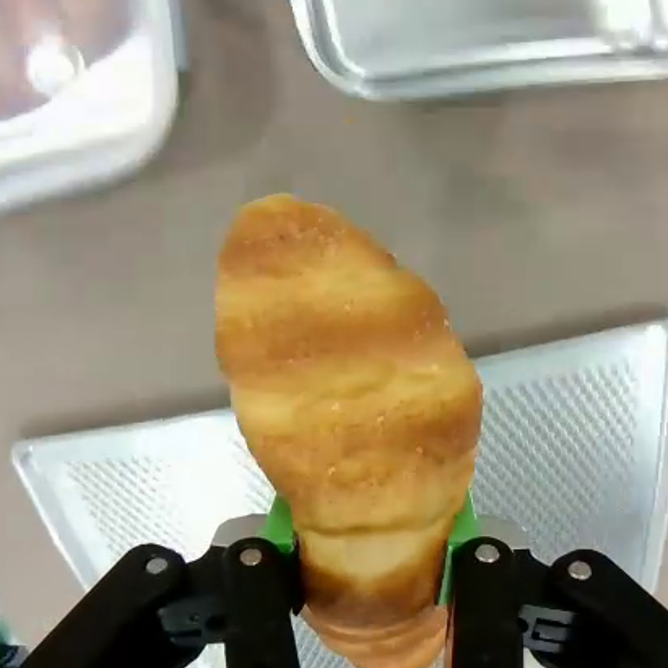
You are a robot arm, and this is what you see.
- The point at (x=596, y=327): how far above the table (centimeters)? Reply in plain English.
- Measured up from the table, the point at (x=596, y=327) is at 0.0 cm.
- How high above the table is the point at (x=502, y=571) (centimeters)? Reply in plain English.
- The point at (x=502, y=571) is 20.9 cm above the table.
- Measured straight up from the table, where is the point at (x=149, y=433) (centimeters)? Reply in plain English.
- The point at (x=149, y=433) is 0.0 cm above the table.
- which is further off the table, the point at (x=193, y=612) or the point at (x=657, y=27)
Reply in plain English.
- Of the point at (x=193, y=612) and the point at (x=657, y=27), the point at (x=193, y=612) is higher.
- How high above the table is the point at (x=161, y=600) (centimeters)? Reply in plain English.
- The point at (x=161, y=600) is 21.1 cm above the table.
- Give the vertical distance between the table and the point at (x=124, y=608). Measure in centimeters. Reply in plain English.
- Measured up from the table, the point at (x=124, y=608) is at 21.6 cm.
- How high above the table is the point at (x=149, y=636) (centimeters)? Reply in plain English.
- The point at (x=149, y=636) is 21.6 cm above the table.
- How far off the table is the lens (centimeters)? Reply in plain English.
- The lens's height over the table is 28.0 cm.
